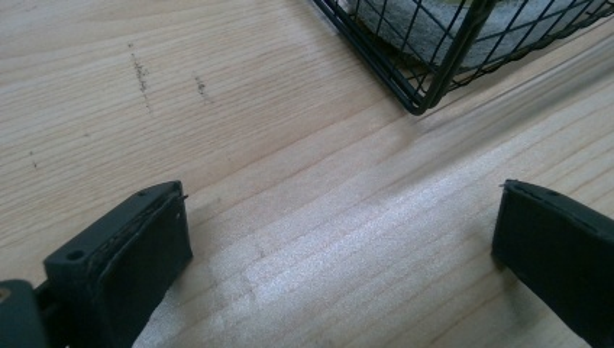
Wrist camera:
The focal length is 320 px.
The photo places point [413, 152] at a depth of 111 mm.
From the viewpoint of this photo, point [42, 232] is 99 mm away.
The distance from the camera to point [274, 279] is 93 mm.
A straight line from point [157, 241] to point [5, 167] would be 84 mm long.
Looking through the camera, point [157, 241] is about 70 mm away.
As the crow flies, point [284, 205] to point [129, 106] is 74 mm.
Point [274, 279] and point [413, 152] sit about 64 mm from each other.
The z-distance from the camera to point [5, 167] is 109 mm.
